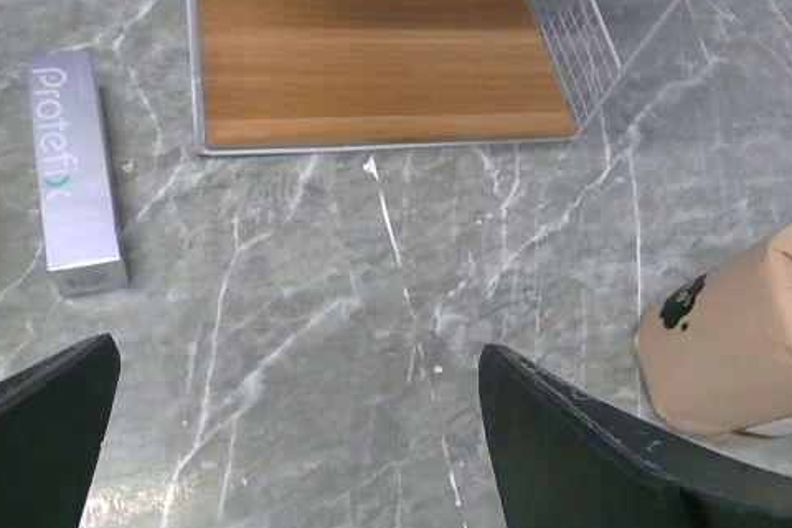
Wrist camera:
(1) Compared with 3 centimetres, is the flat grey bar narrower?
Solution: no
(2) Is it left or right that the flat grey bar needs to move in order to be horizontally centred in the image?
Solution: right
